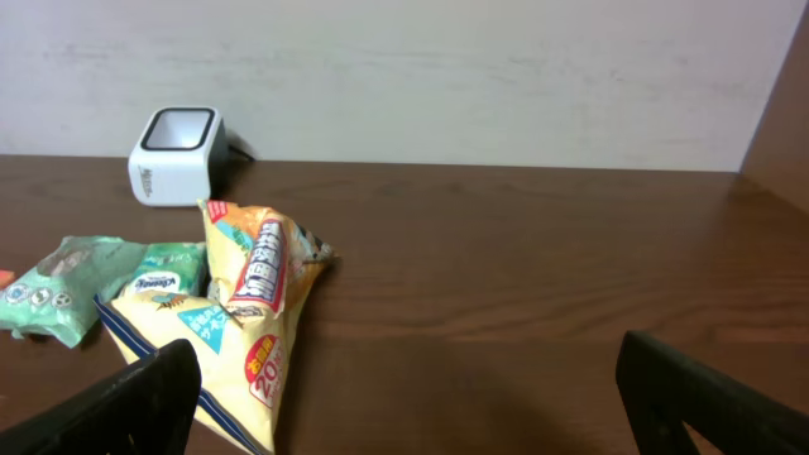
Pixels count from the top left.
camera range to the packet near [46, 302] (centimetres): 28.9
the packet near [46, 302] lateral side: left
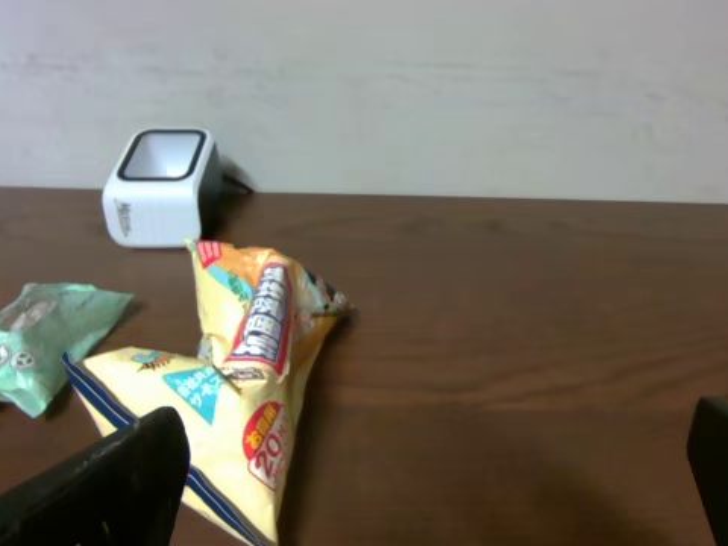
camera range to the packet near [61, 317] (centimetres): 33.0
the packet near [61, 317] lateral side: left
